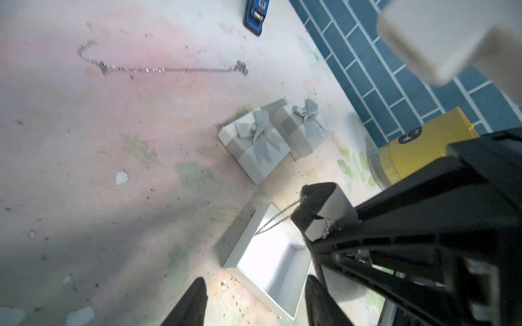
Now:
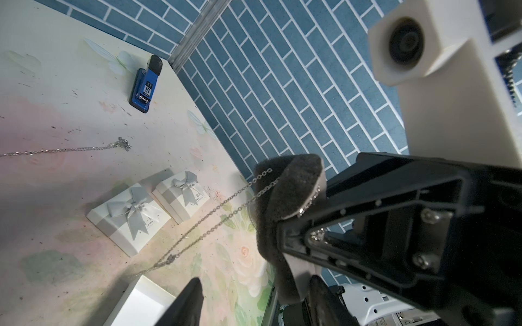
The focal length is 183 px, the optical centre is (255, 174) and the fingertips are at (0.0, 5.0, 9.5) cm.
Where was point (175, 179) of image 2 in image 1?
[295, 105]
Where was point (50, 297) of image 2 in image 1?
[197, 203]
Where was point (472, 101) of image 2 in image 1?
out of view
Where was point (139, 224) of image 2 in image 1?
[263, 150]
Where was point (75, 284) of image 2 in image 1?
[214, 197]
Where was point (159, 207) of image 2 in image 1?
[280, 136]
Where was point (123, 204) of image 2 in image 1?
[248, 126]
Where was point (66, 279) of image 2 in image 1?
[207, 191]
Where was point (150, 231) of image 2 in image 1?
[273, 160]
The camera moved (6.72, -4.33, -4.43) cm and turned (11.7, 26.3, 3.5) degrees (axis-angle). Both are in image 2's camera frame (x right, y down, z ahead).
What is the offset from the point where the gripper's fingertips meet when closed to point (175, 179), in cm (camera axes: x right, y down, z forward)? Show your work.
In image 1: (295, 105)
Lens distortion: small, but non-square pixels can throw off triangulation
Estimated depth ≈ 32.0 cm
Right of the camera ≈ -14.0 cm
Down from the camera ≈ 0.7 cm
Offset = (right, down, depth) - fingertips = (-14.0, 0.7, 32.0) - (0.0, 5.0, 9.5) = (-14.0, -4.3, 22.5) cm
Is that point where the fingertips would close? no
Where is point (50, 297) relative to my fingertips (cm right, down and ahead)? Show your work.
In image 1: (197, 203)
Lens distortion: small, but non-square pixels can throw off triangulation
Estimated depth ≈ 17.2 cm
Right of the camera ≈ -19.4 cm
Down from the camera ≈ 10.8 cm
Offset = (right, down, depth) - fingertips = (-19.4, 10.8, 17.2) - (0.0, 5.0, 9.5) = (-19.4, 5.8, 7.7) cm
Is that point where the fingertips would close? no
